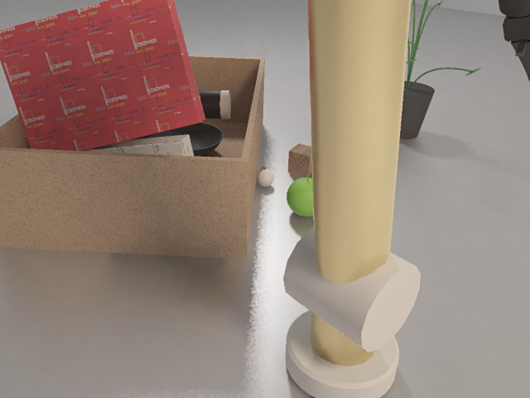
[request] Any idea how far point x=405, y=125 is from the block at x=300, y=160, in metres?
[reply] 0.340
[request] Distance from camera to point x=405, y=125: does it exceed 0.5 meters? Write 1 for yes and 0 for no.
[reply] 1
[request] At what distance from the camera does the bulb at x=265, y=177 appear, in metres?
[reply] 0.992
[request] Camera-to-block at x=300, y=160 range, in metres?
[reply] 1.050
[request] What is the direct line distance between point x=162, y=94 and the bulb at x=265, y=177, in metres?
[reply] 0.275
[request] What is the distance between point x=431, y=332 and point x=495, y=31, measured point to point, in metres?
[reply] 2.354
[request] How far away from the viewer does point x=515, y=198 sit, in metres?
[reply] 1.002
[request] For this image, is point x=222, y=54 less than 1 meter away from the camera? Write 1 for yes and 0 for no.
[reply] 0
